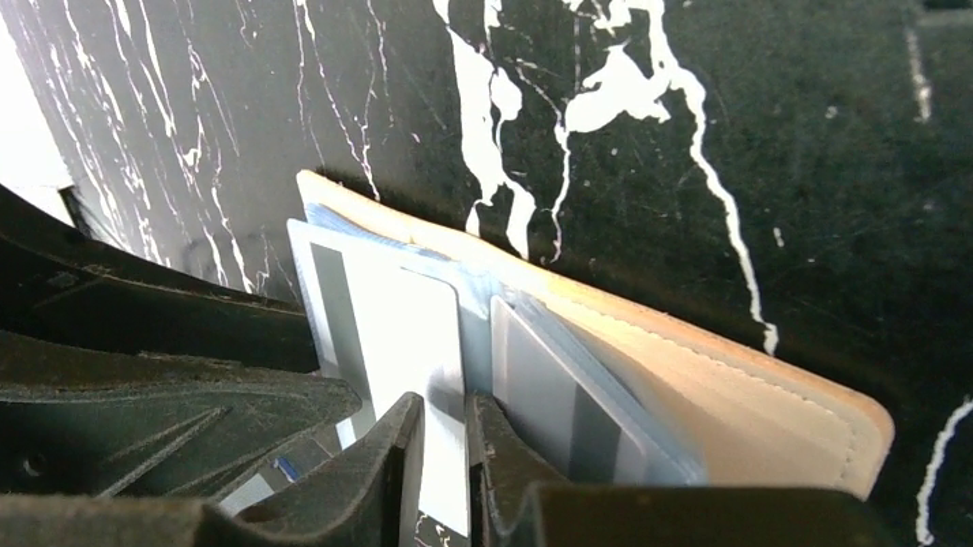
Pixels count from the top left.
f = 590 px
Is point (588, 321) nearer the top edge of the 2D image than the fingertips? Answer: Yes
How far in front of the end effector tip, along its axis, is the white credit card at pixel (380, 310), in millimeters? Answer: 20 millimeters
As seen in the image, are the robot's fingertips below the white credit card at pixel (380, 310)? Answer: Yes
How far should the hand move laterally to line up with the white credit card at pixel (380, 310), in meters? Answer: Left by 0.015 meters
